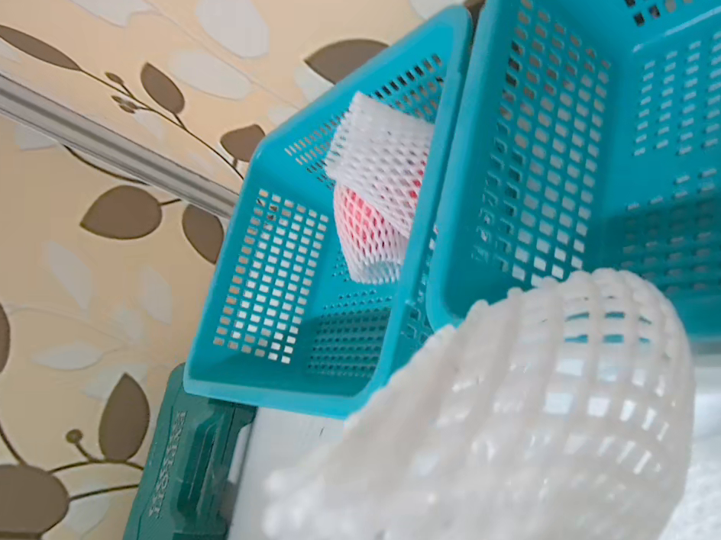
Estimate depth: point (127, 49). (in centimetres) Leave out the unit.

61.5

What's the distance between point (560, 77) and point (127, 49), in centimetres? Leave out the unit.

47.2

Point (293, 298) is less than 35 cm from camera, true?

No.

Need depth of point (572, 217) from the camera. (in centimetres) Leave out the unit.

29.8

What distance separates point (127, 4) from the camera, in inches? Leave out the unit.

21.7

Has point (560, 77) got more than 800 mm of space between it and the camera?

No.

